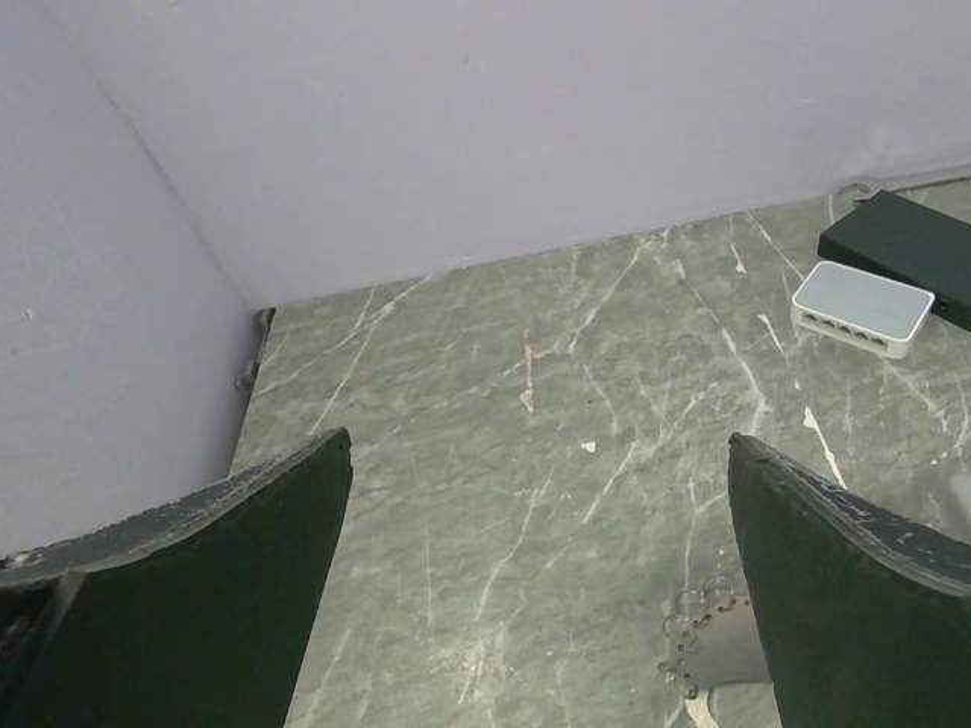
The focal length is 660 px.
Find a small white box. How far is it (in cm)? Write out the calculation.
Pixel: (853, 304)
Edges: (800, 285), (918, 328)
Span in the image = √((918 - 800)² + (328 - 285)²) = 126 px
Physical span ≈ 10.4 cm
Depth = focal length · physical span / span in the image = 660 · 10.4 / 126 = 54.5 cm
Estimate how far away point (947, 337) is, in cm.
55.5
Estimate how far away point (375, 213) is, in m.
0.683
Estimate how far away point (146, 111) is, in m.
0.590
